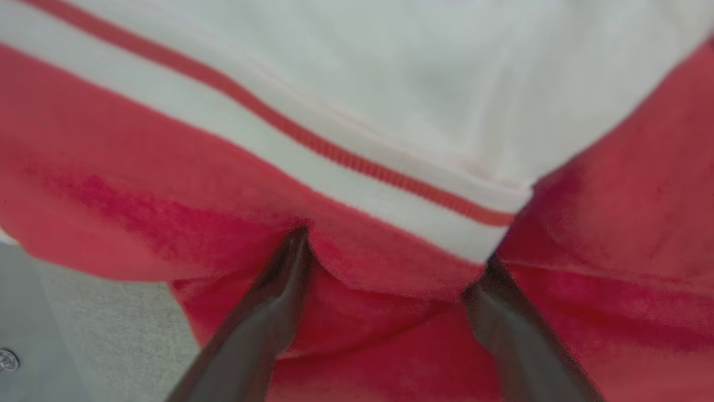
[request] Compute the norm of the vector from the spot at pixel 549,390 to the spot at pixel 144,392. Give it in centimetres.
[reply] It's about 14.4 cm.
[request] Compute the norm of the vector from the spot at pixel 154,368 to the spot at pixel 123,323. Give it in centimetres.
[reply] It's about 2.1 cm.
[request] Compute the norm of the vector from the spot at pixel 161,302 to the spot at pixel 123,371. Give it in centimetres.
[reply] It's about 4.0 cm.
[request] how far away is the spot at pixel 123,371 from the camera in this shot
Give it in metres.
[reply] Around 0.135 m.
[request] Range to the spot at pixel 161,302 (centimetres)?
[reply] About 12.2 cm.
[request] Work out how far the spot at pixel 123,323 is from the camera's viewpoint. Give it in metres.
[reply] 0.128 m or so.
